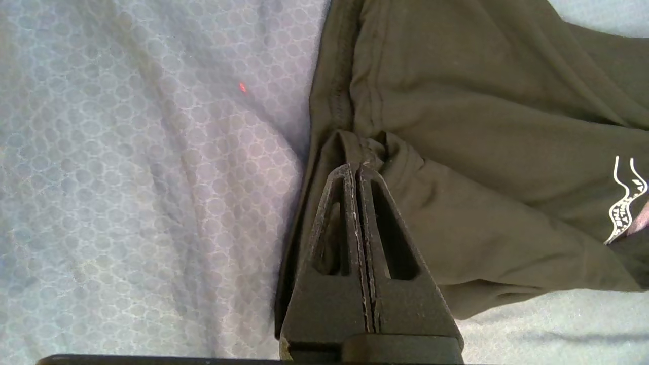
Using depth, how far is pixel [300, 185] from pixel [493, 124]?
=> ~14.9 cm.
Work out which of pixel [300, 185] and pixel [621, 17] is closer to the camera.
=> Pixel [300, 185].
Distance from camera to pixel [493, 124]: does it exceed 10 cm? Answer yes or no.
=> Yes.
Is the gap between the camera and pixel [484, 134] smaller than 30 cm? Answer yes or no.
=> Yes.
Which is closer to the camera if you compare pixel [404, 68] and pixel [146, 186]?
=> Pixel [146, 186].
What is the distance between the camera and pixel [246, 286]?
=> ~16.0 cm.
